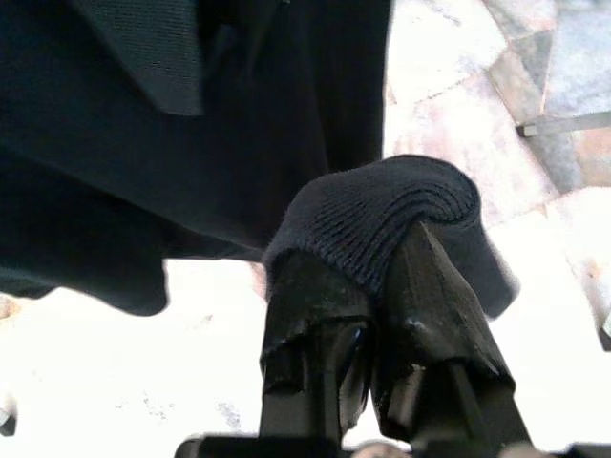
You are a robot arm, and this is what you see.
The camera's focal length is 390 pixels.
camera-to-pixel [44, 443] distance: 28 inches
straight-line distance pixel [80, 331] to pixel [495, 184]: 34 inches
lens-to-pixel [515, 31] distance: 34 inches
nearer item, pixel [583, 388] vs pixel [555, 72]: pixel [583, 388]
